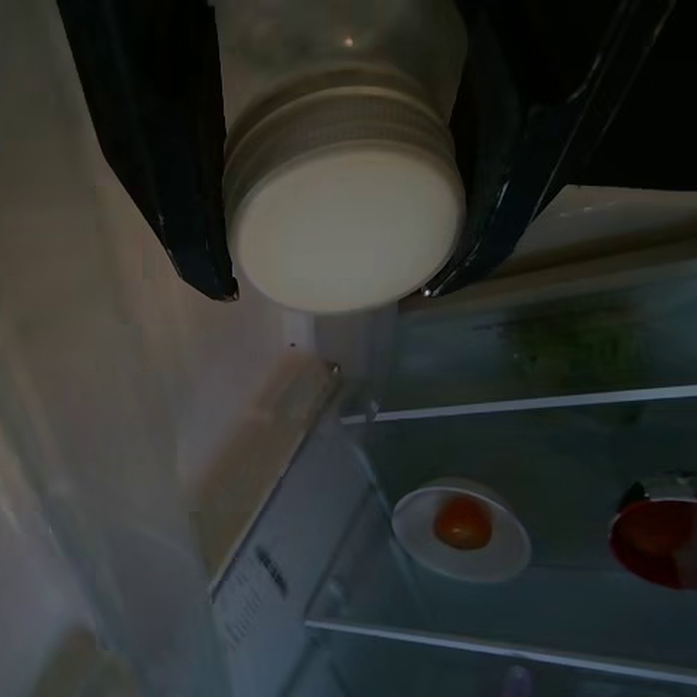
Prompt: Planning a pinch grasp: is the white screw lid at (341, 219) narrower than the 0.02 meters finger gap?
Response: No

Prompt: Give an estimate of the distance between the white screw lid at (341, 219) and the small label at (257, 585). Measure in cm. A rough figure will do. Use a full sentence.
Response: As the crow flies, the white screw lid at (341, 219) to the small label at (257, 585) is 43 centimeters.

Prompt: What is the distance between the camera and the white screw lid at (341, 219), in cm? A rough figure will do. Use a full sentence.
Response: The depth of the white screw lid at (341, 219) is 8 centimeters.

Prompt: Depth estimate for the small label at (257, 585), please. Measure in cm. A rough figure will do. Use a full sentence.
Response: Seen from the camera, the small label at (257, 585) lies at a depth of 46 centimeters.

